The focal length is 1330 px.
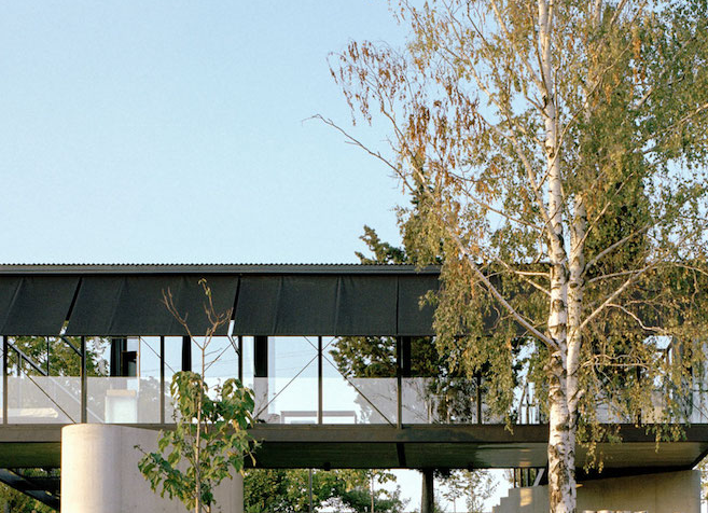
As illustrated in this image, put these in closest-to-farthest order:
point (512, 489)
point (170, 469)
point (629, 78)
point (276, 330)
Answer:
point (170, 469), point (629, 78), point (276, 330), point (512, 489)

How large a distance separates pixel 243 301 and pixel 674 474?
941 centimetres

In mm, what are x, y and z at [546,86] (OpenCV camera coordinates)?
(2778, -2442, 18964)

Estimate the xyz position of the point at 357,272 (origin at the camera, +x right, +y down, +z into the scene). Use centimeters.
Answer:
(6, 27, 2356)

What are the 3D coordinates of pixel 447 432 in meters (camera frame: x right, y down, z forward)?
(1.62, 3.02, 23.10)

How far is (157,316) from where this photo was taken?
898 inches

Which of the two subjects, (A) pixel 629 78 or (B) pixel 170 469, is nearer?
(B) pixel 170 469

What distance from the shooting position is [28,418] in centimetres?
2289

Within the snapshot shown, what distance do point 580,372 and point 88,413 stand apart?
29.1 feet

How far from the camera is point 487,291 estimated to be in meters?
19.5

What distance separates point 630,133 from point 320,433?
313 inches

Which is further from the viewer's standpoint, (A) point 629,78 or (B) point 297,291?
(B) point 297,291

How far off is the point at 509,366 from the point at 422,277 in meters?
4.21

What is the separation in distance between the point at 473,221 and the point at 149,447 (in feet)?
21.5

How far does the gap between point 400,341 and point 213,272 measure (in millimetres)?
3518

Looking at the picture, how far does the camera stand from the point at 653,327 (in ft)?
61.5

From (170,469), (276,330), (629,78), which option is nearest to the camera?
(170,469)

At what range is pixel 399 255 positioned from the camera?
3385 cm

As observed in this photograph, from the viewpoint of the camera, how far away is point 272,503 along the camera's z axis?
2722cm

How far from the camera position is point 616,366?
19.1m

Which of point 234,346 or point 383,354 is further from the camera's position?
point 383,354

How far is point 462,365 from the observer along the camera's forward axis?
805 inches

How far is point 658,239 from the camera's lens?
18.7 m
